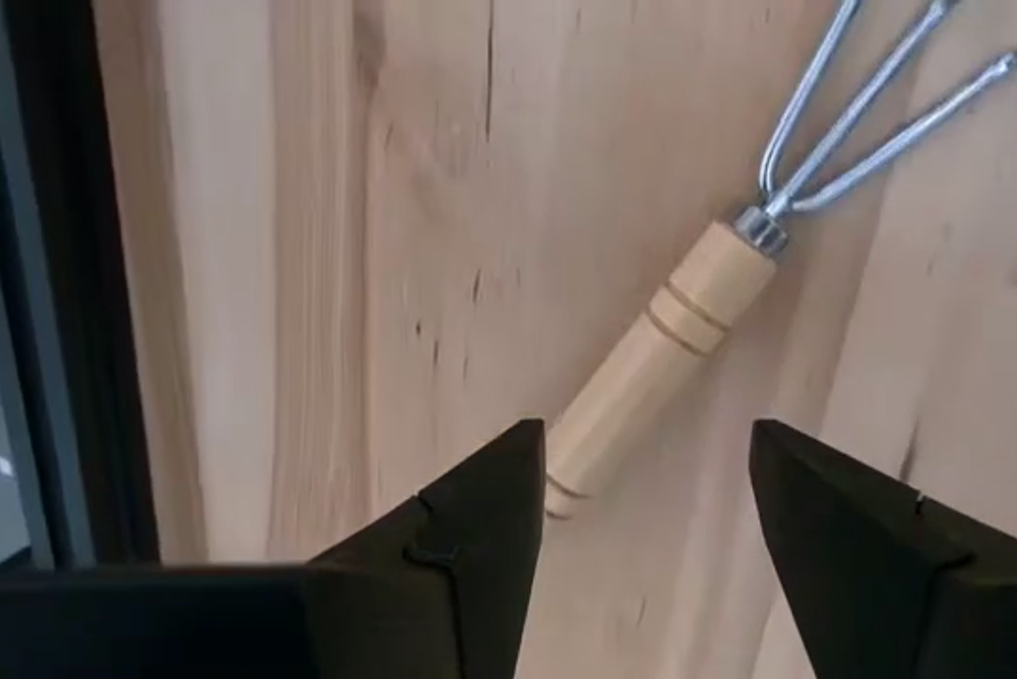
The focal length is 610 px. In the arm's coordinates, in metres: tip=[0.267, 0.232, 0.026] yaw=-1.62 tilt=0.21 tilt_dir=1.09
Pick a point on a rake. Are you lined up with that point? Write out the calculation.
Rake: pixel (687, 331)
Going straight down, the gripper lands at: (666, 401)
Offset right in the picture ≈ 0.004 m
Offset up in the picture ≈ 0.017 m
Picture right, in the arm's axes = (cos(yaw), sin(yaw)) = (cos(-1.62), sin(-1.62)) = (-0.049, -0.999)
Picture up, in the arm's axes = (-sin(yaw), cos(yaw)) = (0.999, -0.049)
Move = offset right × picture right + offset up × picture up = 0.004 × (-0.049, -0.999) + 0.017 × (0.999, -0.049) = (0.017, -0.005) m
Target = tip + move = (0.267, 0.232) + (0.017, -0.005) = (0.284, 0.227) m
Distance to move = √(0.017² + (-0.005)²) = 0.018 m
Lined up (within 0.02 m)? 0.018 < 0.02, so yes
